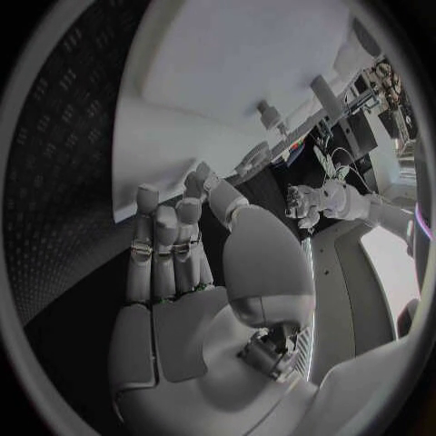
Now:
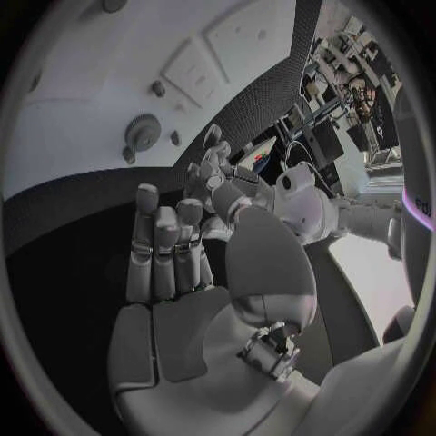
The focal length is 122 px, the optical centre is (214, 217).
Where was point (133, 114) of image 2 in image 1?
[263, 138]
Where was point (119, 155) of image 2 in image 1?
[236, 165]
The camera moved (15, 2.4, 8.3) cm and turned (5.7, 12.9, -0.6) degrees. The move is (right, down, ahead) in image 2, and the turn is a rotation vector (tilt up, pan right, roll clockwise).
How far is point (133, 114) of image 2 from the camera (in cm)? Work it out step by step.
In image 1: (263, 138)
Lens distortion: too large to triangulate
Estimated depth ~ 12.1 cm
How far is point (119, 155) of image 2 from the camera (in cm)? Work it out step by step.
In image 1: (236, 165)
Lens distortion: too large to triangulate
Estimated depth ~ 15.8 cm
